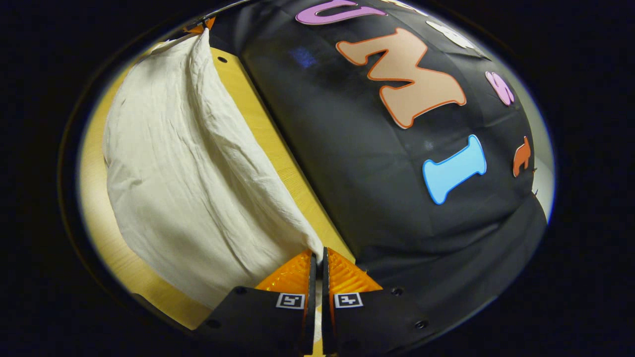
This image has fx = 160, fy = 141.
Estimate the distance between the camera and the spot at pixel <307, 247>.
~0.129 m.
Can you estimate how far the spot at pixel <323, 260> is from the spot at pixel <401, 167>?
~0.439 m.
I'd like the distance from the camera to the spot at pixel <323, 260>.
~0.114 m.
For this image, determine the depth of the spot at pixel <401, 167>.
~0.447 m.
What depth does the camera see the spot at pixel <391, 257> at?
~0.571 m.
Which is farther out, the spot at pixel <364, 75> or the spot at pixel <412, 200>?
The spot at pixel <412, 200>.
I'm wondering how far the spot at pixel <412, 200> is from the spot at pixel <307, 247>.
~0.467 m.
